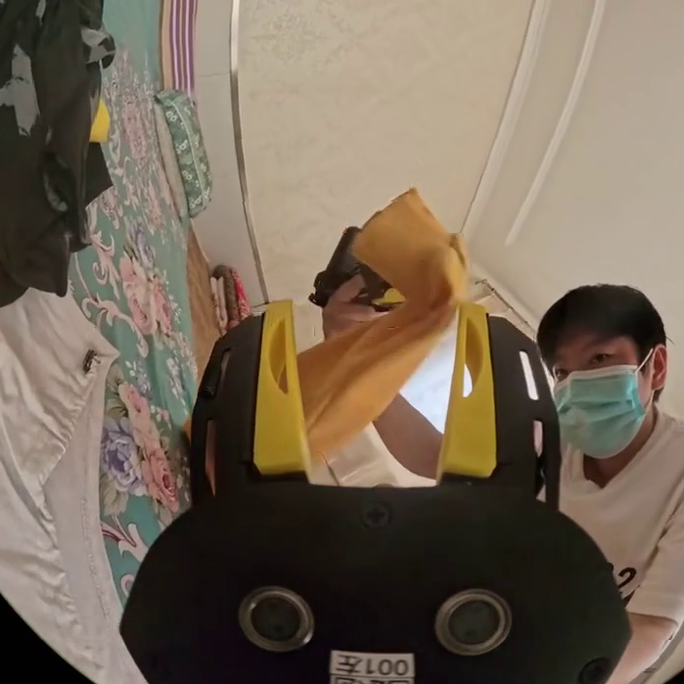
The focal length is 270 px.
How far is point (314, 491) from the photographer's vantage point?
0.187 ft

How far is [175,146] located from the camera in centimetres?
94.0

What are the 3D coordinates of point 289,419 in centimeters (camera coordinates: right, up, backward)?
(-1.5, -2.2, -7.7)

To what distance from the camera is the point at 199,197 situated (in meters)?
1.16

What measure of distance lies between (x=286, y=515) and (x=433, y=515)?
1.21 inches

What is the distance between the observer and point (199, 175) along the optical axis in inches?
42.88

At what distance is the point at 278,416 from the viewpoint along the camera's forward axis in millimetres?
77

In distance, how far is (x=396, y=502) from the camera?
5.3 cm

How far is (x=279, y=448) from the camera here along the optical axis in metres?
0.07

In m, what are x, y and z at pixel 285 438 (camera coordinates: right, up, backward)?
(-0.016, -0.026, -0.073)

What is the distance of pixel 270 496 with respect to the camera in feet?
0.19

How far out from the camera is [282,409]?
0.08 metres

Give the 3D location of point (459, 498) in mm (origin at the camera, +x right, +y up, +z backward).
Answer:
(24, -35, -51)
